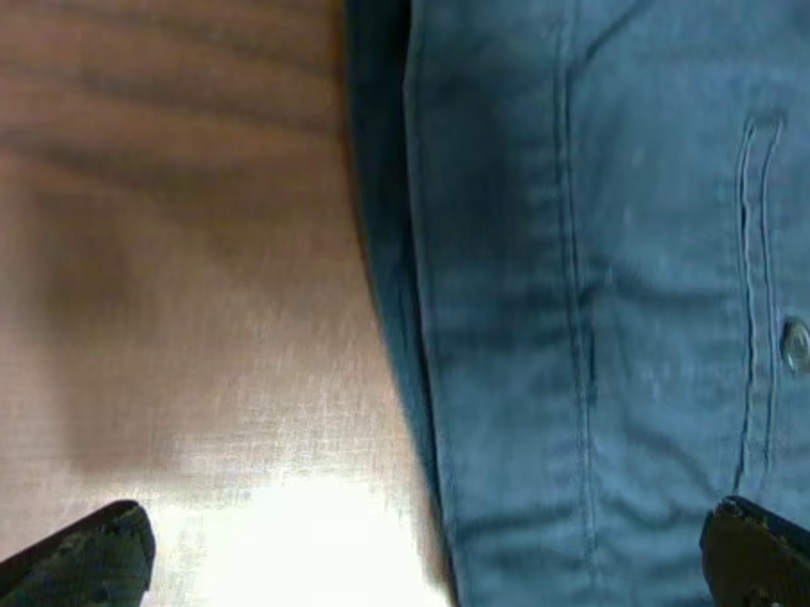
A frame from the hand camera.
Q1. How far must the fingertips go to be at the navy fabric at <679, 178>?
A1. about 0.129 meters

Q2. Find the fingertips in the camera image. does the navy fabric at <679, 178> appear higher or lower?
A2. higher

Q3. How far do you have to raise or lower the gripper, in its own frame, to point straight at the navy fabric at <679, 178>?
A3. 0.036 meters up

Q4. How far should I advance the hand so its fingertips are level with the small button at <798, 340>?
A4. about 0.095 meters

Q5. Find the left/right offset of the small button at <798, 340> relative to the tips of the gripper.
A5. 0.119 meters right

